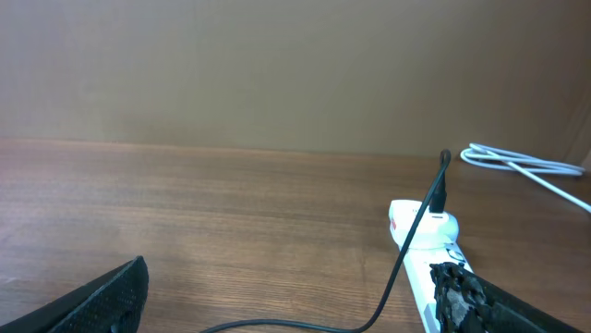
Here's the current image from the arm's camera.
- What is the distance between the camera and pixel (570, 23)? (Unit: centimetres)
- approx. 49.8 cm
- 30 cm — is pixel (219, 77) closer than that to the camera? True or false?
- false
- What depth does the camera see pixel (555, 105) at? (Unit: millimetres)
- approx. 560 mm
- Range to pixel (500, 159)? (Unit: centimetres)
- approx. 57.5 cm
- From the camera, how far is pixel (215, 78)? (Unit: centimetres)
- approx. 58.5 cm
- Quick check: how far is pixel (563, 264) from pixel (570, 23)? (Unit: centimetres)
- approx. 40.8 cm
